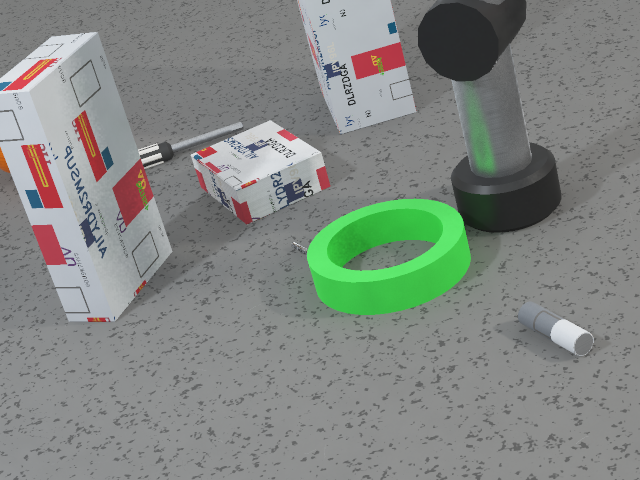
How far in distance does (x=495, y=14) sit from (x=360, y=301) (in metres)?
0.192

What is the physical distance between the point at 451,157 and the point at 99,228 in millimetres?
269

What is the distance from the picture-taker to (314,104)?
1174mm

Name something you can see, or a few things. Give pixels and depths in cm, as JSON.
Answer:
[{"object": "battery", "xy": [555, 328], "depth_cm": 77.6}]

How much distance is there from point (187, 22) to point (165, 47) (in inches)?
2.53

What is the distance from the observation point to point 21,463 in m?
0.812

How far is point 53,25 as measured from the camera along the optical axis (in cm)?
155.7

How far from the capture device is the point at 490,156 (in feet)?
2.935

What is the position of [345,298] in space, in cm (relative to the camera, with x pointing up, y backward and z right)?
(-3.6, -86.2, 1.6)

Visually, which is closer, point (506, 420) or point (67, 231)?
point (506, 420)

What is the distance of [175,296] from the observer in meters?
0.942

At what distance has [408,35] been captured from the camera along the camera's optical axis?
1.261 meters

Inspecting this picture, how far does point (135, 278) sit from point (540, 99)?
1.133ft

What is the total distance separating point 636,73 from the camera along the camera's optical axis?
3.515 feet

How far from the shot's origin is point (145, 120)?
1237 mm

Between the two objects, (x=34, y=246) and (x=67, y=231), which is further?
(x=34, y=246)

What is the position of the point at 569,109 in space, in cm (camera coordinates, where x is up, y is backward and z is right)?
(9.8, -104.5, 18.7)

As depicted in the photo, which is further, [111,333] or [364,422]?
[111,333]
